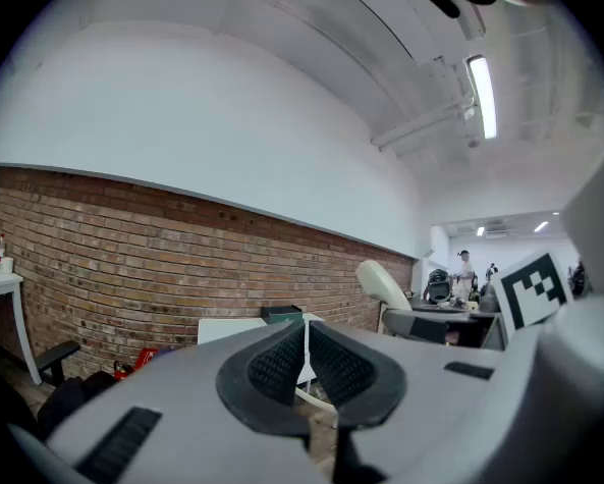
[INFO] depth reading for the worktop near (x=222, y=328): 718 millimeters
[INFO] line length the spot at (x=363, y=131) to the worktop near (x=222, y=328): 2501 millimeters
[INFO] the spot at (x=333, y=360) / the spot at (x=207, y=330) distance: 860 millimeters
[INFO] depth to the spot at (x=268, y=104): 917 millimeters
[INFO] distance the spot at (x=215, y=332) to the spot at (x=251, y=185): 824 millimeters
